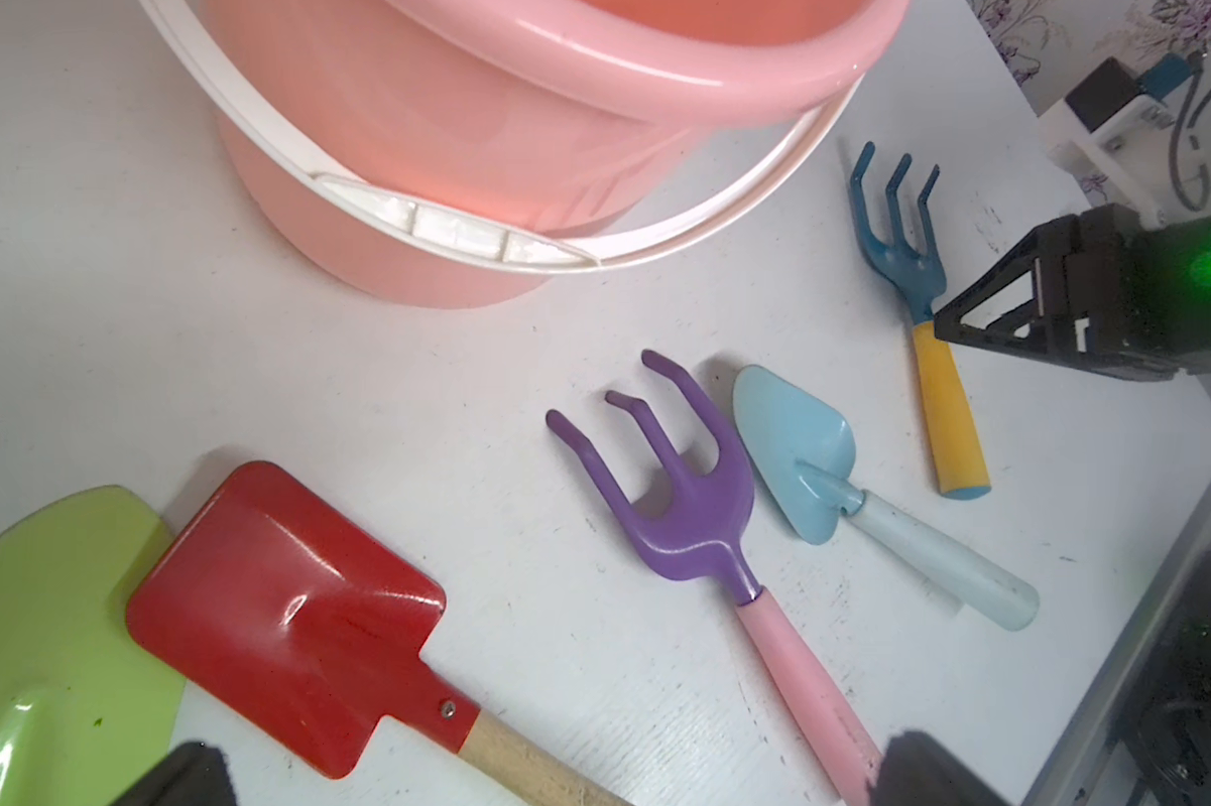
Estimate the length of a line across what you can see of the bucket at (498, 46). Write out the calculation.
Physical size ≈ 17.7 cm
Edges: (172, 46), (885, 46)
Size in pixels = 885 − 172 = 713 px
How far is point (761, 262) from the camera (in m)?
0.40
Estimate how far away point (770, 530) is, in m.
0.34
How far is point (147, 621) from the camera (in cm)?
21.1
